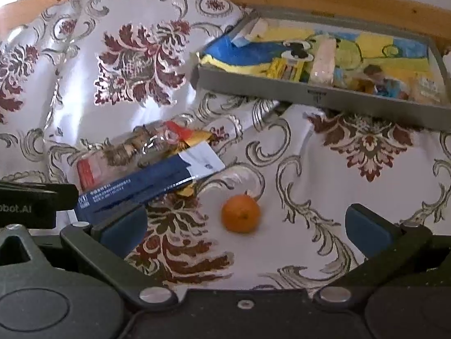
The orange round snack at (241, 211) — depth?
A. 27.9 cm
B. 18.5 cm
A. 27.9 cm
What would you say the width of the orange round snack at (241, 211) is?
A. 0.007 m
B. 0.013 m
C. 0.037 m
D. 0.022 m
C. 0.037 m
